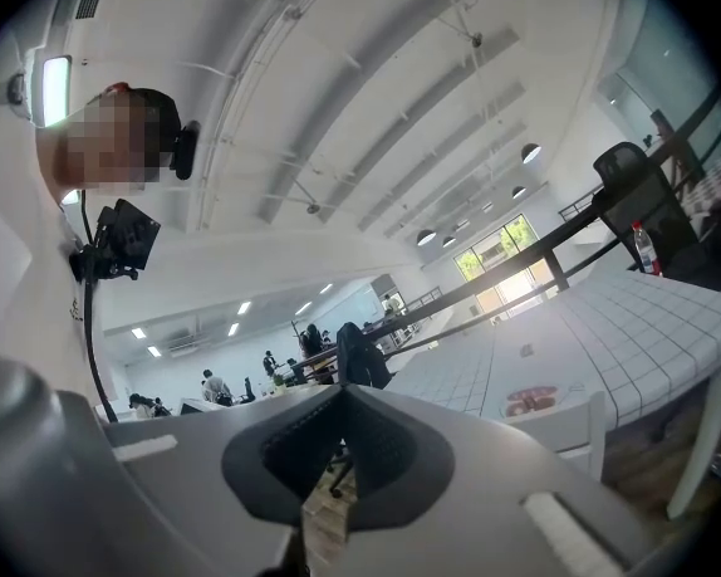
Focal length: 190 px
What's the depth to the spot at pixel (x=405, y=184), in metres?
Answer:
about 4.351m
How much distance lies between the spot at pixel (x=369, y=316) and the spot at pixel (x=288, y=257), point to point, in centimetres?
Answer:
about 289.0cm
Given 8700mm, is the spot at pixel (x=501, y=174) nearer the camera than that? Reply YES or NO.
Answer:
YES
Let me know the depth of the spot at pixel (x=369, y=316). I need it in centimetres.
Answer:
about 527.9cm
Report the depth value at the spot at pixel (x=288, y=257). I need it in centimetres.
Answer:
about 326.2cm
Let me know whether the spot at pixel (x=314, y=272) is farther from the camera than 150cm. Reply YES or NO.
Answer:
YES
